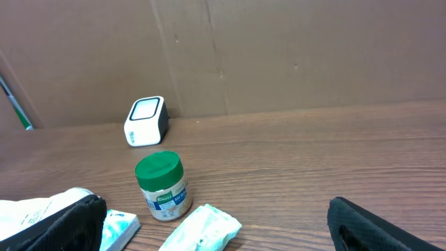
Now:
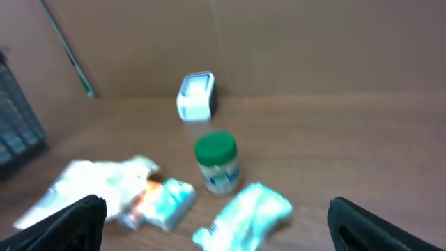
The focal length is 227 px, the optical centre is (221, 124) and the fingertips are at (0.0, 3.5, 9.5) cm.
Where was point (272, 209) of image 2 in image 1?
[221, 230]
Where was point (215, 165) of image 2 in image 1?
[159, 188]
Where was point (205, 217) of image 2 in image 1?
[148, 248]
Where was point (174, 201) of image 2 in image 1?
[112, 233]
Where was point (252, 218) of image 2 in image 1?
[199, 242]
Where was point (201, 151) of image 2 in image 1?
[143, 174]
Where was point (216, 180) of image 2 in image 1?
[161, 205]
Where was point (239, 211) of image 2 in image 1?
[185, 236]
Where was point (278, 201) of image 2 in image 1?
[227, 221]
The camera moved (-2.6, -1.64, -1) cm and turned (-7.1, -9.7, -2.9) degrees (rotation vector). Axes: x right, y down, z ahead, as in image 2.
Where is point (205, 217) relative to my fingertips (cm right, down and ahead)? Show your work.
In image 1: (148, 248)
Lens distortion: small
Corrected for the turn = (148, 248) rotated by (7.1, 9.7, 2.9) degrees = (187, 207)
Shift in x = 187 - 205 = -18 px
Pixels from centre = 187 - 221 = -34 px
Depth = (focal length * move right - pixels from centre * move ahead) / shift = (227 * (-2.6) - (-34) * (-1)) / (-18) = (-590.2 - 34) / (-18) = -624.2 / (-18) = 34.7 cm
Right of the camera ≈ -2.4 cm
Down from the camera ≈ 14.4 cm
From the fingertips = (right, down, depth) - fingertips = (-2.4, 14.4, 34.7) - (0.0, 3.5, 9.5) = (-2.4, 10.9, 25.2) cm
Between the fingers? no
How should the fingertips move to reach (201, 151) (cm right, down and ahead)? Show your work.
In image 1: (143, 174)
Lens distortion: small
Corrected for the turn = (143, 174) rotated by (7.1, 9.7, 2.9) degrees = (183, 141)
Shift in x = 183 - 201 = -18 px
Pixels from centre = 183 - 221 = -38 px
Depth = (focal length * move right - pixels from centre * move ahead) / shift = (227 * (-2.6) - (-38) * (-1)) / (-18) = (-590.2 - 38) / (-18) = -628.2 / (-18) = 34.9 cm
Right of the camera = (x - centre x) * depth / focal length = (201 - 221) * 34.9 / 227 = -3.1 cm
Down from the camera = (y - centre y) * depth / focal length = (151 - 124) * 34.9 / 227 = 4.2 cm
From the fingertips = (right, down, depth) - fingertips = (-3.1, 4.2, 34.9) - (0.0, 3.5, 9.5) = (-3.1, 0.7, 25.4) cm
Between the fingers? no
